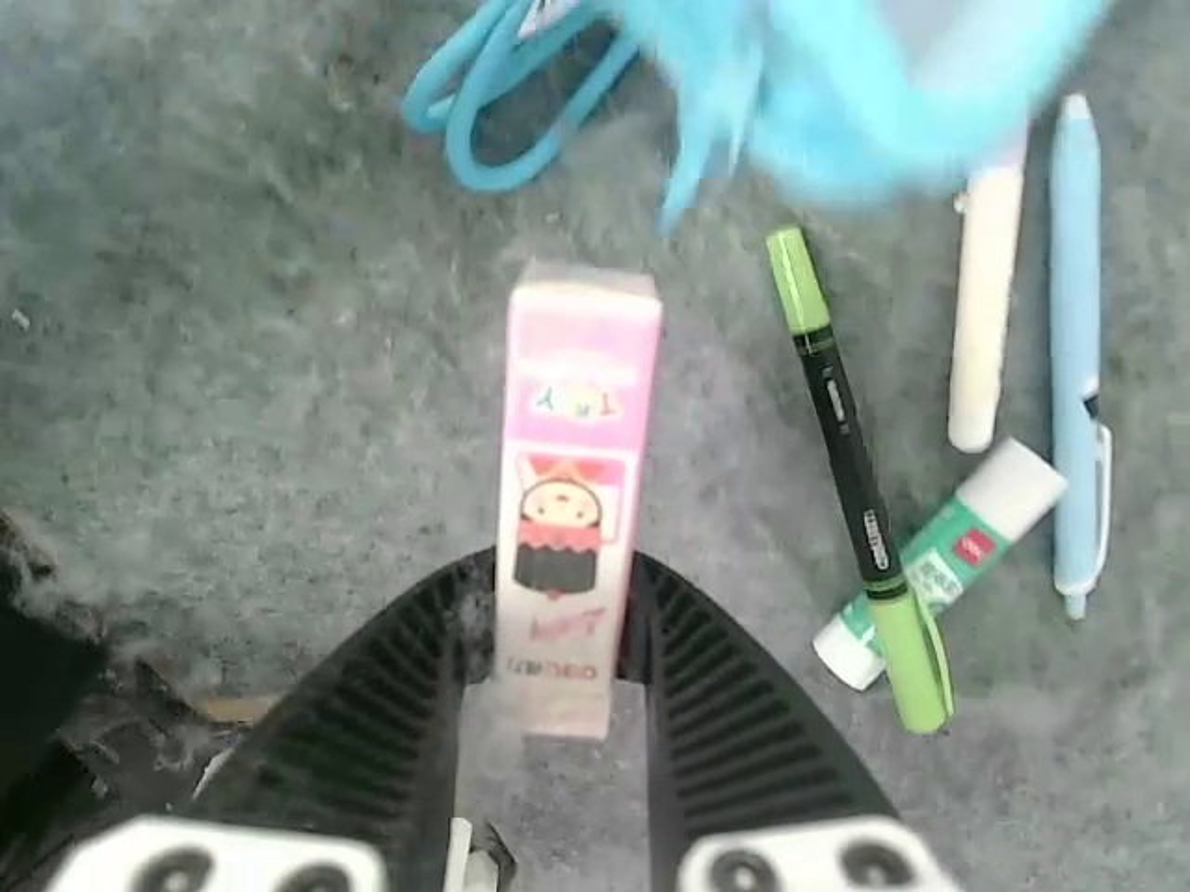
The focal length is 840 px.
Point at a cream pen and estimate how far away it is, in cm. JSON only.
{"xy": [984, 298], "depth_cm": 21.2}
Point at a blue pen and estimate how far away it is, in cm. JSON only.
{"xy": [1075, 352], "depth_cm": 21.9}
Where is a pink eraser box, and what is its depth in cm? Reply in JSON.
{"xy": [575, 484], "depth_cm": 10.9}
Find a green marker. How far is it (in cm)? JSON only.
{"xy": [856, 484], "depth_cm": 21.9}
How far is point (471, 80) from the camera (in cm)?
17.5
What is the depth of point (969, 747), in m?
0.269
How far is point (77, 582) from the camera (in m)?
0.238
